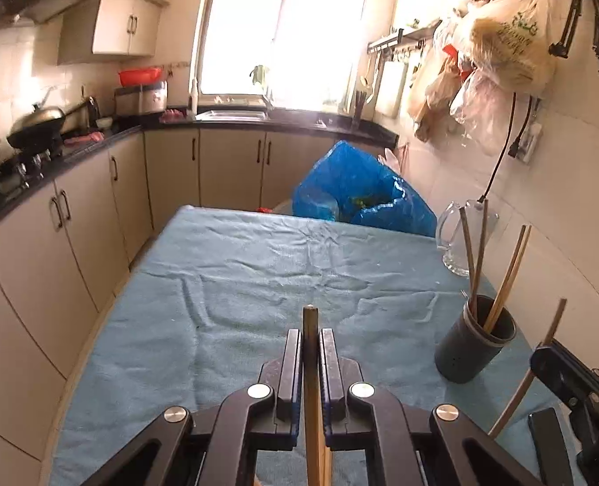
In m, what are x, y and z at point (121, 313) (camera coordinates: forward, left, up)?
(0.313, 0.251, -0.092)

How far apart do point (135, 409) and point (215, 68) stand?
7.115ft

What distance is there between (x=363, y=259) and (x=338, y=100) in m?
1.74

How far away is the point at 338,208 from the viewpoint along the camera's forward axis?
0.86 m

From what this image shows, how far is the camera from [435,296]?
0.45 metres

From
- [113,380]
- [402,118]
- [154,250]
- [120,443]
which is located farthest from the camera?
[402,118]

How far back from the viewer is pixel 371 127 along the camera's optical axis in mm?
1748

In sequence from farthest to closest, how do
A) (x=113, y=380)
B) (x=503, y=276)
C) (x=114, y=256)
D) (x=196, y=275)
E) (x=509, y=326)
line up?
(x=114, y=256) → (x=503, y=276) → (x=196, y=275) → (x=509, y=326) → (x=113, y=380)

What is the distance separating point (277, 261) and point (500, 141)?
0.69 m

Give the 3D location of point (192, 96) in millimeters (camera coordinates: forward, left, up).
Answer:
(1500, 704, 969)

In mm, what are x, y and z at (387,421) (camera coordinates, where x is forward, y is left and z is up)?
(62, -25, -50)

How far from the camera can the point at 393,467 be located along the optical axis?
0.146ft

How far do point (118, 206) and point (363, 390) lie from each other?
58.66 inches

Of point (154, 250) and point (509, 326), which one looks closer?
point (509, 326)

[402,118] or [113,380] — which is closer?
[113,380]

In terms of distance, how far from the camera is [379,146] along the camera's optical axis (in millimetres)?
1430

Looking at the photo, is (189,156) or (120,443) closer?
(120,443)

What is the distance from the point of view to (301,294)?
407mm

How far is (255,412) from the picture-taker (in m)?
0.07

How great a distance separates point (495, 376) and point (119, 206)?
5.208ft

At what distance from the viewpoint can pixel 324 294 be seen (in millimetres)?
415

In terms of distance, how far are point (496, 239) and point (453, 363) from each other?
20.43 inches

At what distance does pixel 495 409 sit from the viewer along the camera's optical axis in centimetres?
24.8
